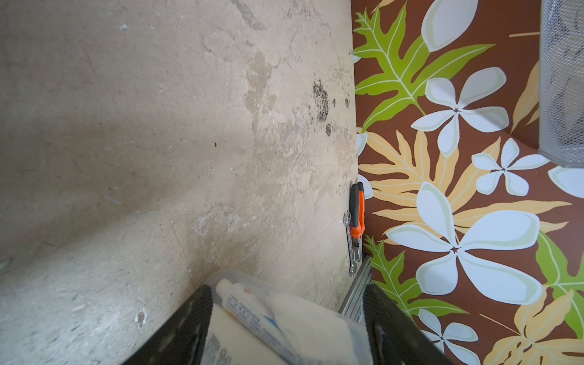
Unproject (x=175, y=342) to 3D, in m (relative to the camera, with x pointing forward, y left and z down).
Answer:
(0.065, 0.036, 0.048)

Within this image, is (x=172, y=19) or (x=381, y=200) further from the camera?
(x=381, y=200)

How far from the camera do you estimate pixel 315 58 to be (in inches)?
11.42

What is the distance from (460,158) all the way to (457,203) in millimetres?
90

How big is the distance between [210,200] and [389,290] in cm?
58.7

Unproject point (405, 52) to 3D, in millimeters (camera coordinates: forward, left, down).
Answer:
(418, -235, -245)

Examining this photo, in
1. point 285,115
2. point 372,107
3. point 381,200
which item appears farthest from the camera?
point 381,200

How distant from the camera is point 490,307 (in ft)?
1.417

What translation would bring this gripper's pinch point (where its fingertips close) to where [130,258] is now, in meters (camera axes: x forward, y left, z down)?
(0.029, 0.097, -0.006)

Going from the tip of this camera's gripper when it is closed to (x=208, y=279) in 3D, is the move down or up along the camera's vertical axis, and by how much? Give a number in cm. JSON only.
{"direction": "down", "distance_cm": 2.5}

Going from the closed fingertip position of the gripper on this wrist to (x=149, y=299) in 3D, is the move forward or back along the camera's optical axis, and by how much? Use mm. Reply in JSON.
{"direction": "forward", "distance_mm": 38}

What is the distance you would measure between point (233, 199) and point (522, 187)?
0.496 meters

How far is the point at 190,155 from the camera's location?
0.494 feet

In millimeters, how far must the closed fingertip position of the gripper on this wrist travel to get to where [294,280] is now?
192

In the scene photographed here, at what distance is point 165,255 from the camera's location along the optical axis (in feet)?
0.460

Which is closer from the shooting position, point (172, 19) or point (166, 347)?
point (166, 347)

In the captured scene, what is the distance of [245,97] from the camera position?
19.0 cm

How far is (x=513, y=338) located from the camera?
42.1cm

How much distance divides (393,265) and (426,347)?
55.8 centimetres

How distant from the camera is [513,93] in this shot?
0.344m

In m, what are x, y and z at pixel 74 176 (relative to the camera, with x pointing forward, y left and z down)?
(0.103, 0.109, -0.002)

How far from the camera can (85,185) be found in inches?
4.21

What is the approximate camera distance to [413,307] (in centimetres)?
53.3

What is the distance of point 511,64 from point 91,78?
1.765 feet

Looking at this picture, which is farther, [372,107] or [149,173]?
[372,107]

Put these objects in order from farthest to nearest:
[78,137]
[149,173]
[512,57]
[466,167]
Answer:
[466,167]
[512,57]
[149,173]
[78,137]

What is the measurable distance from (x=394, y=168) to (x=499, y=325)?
0.373 metres
